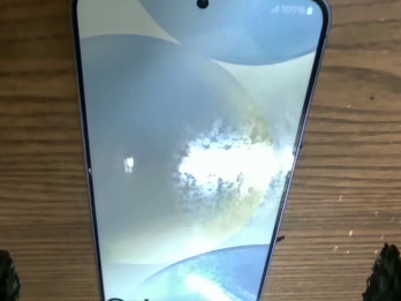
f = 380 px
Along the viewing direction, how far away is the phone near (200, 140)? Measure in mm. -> about 131 millimeters
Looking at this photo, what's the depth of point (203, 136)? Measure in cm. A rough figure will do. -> about 13 centimeters
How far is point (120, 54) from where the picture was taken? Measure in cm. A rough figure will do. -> about 11 centimeters
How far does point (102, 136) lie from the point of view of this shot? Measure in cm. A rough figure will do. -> about 13 centimeters
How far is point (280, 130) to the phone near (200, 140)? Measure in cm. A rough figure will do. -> about 3 centimeters
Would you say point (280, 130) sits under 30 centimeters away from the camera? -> yes
